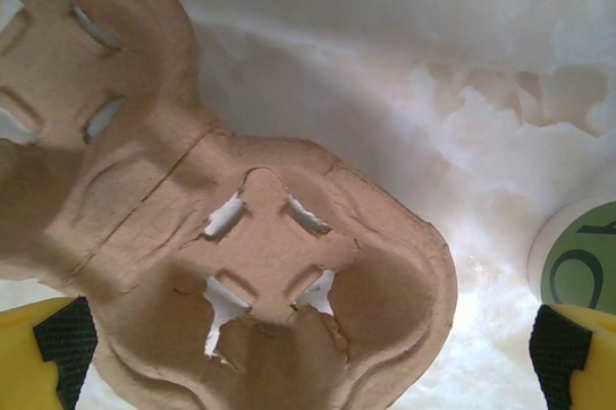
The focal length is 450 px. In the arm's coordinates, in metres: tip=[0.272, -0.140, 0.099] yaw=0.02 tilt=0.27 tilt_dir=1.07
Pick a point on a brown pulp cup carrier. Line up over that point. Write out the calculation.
Brown pulp cup carrier: at (267, 293)
Going straight down, the gripper lands at: (283, 201)
Error right in the image ≈ -0.007 m
Error up in the image ≈ -0.040 m
Image right, in the arm's axes = (cos(yaw), sin(yaw)) = (cos(0.02), sin(0.02)) = (1.000, 0.020)
Image up, in the arm's axes = (-sin(yaw), cos(yaw)) = (-0.020, 1.000)
Move = error right × image right + error up × image up = -0.007 × (1.000, 0.020) + (-0.040) × (-0.020, 1.000) = (-0.006, -0.040) m
Goal = tip + move = (0.272, -0.140) + (-0.006, -0.040) = (0.266, -0.180) m
Distance to move = √((-0.006)² + (-0.040)²) = 0.040 m
Lined up to begin with (within 0.02 m)? 0.040 ≥ 0.02, so no
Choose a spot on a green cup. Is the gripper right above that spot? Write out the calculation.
Green cup: at (605, 254)
Going straight down, the gripper lands at: (283, 201)
Error right in the image ≈ 0.114 m
Error up in the image ≈ -0.014 m
Image right, in the arm's axes = (cos(yaw), sin(yaw)) = (cos(0.02), sin(0.02)) = (1.000, 0.020)
Image up, in the arm's axes = (-sin(yaw), cos(yaw)) = (-0.020, 1.000)
Move = error right × image right + error up × image up = 0.114 × (1.000, 0.020) + (-0.014) × (-0.020, 1.000) = (0.114, -0.012) m
Goal = tip + move = (0.272, -0.140) + (0.114, -0.012) = (0.386, -0.152) m
Distance to move = √(0.114² + (-0.012)²) = 0.115 m
Lined up (within 0.02 m)? 0.115 ≥ 0.02, so no
